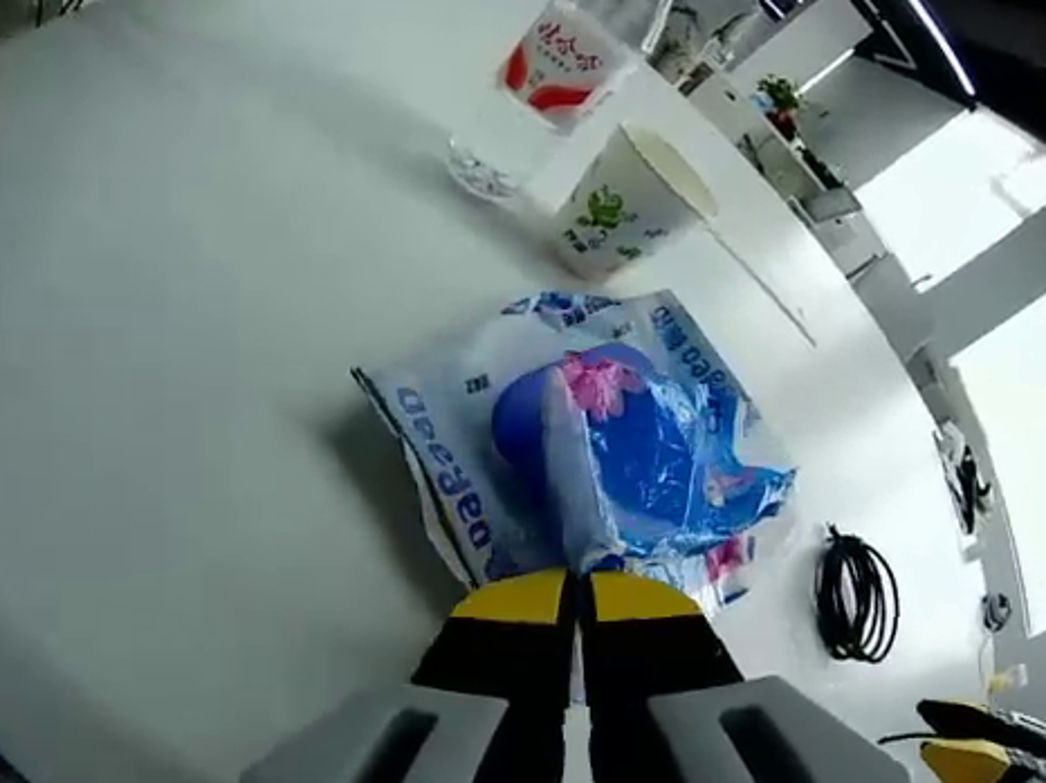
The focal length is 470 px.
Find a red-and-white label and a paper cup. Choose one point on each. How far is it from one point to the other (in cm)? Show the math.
Red-and-white label: at (566, 61), depth ≈ 18.5 cm
Paper cup: at (640, 196), depth ≈ 22.5 cm
Offset across the image ≈ 6.6 cm
Depth offset = 22.5 - 18.5 = 4.0 cm
Total distance = √(offset across the image² + depth offset²) = √(6.6² + 4.0²) = 7.7 cm
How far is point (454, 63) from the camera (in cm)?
32.1
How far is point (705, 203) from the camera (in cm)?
24.8
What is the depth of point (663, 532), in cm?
13.3
